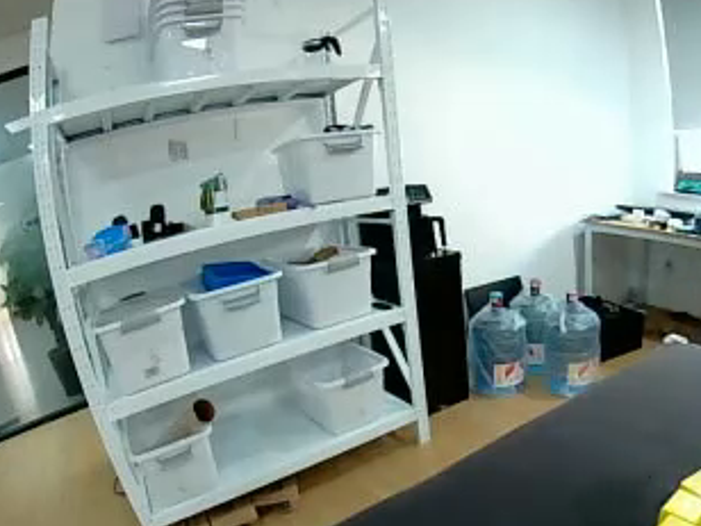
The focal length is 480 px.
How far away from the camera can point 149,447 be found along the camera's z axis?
137.2cm

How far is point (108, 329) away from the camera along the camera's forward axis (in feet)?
4.025

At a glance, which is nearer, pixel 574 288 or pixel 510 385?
pixel 510 385

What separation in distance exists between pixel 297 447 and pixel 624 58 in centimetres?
314.2

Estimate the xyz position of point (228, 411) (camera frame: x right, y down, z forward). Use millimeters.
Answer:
(-497, 557, 1798)

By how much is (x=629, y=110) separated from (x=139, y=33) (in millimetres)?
2913

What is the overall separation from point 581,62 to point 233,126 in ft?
6.806

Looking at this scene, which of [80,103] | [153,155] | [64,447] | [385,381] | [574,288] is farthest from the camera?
[574,288]

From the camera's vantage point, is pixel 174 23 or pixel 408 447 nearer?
pixel 174 23

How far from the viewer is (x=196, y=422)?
1.388 metres

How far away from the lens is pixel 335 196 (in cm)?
152.5

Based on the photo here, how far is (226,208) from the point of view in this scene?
1492mm

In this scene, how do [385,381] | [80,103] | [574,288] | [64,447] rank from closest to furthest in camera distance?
[80,103]
[385,381]
[64,447]
[574,288]

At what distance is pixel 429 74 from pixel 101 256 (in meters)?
1.588

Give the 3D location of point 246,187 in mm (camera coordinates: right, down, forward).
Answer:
(-410, -305, 1855)

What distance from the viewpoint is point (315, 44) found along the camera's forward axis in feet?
4.873

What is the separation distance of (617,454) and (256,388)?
1.601 meters

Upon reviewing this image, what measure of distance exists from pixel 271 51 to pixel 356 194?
0.763 m

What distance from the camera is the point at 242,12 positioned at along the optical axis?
1.361 meters

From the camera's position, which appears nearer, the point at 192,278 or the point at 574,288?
the point at 192,278

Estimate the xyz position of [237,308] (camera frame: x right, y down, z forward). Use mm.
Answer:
(-341, 125, 1419)

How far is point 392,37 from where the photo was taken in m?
2.018

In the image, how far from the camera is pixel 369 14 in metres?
1.645
